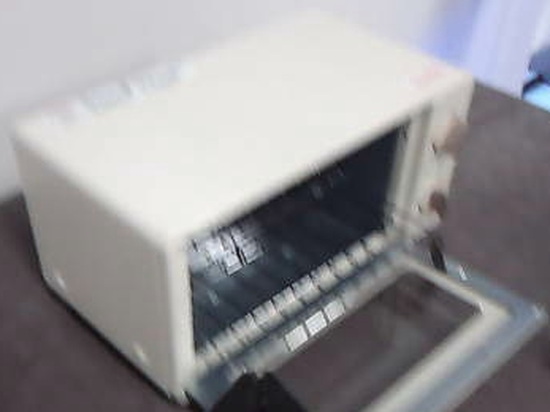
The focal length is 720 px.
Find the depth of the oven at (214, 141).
About 56.2 cm.
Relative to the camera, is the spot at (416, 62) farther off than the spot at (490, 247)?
No.
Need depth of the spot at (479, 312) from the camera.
About 65.4 cm.
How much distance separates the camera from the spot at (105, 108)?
About 59.9 cm.
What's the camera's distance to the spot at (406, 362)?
About 65.4 cm.
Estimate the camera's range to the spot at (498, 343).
About 61.5 cm.
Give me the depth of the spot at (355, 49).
About 69.8 cm.
